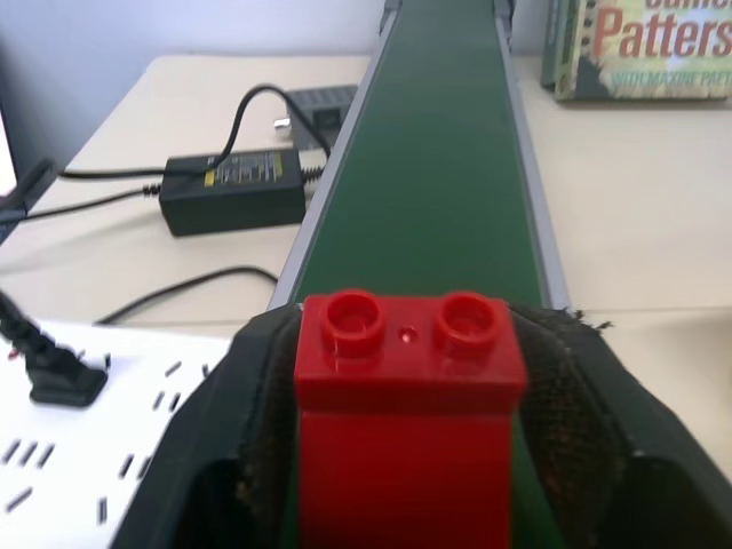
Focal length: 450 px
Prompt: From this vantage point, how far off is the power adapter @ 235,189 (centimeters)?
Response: Looks like 28.8 cm.

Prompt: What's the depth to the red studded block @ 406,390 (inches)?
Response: It's roughly 2.9 in from the lens.

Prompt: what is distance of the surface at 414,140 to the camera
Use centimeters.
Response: The camera is 22.9 cm from the surface at 414,140.

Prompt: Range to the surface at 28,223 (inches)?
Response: Around 12.3 in.

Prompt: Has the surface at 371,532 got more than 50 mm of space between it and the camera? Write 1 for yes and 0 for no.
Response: 1

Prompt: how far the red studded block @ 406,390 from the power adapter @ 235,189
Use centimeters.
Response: Roughly 24.4 cm in a straight line.

